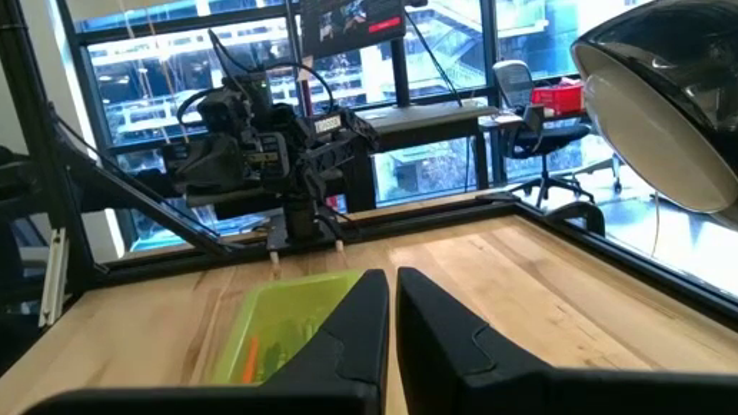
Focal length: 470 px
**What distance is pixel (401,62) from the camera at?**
1.43 m

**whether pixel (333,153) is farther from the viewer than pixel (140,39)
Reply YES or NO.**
NO

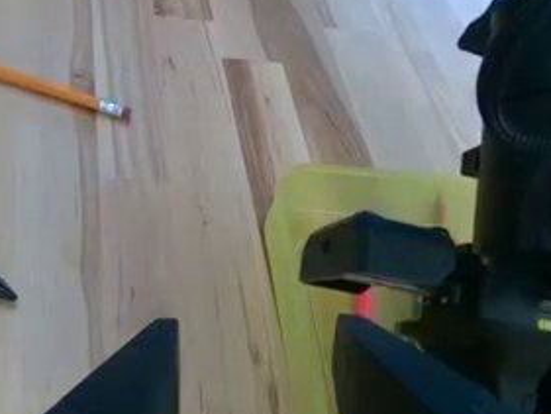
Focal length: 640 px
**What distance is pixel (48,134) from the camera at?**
0.36 m

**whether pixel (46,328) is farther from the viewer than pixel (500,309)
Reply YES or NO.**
YES

